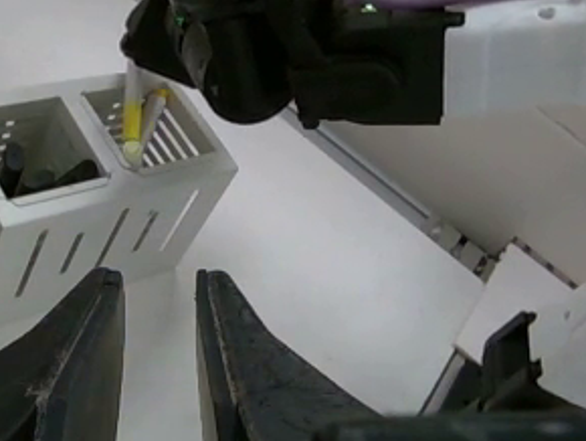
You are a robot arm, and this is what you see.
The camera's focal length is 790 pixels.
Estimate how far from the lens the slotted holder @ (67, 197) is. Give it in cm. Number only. 48
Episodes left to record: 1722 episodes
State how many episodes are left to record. There are 1722 episodes left to record.
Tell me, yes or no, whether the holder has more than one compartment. Yes, it does.
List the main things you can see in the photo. A white slotted holder with pen-like items in it, black gripper fingers, a black robotic arm part and a white surface are in view.
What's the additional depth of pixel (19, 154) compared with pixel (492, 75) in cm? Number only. 9
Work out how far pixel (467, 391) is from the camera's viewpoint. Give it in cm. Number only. 71
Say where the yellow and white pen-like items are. In the white slotted holder
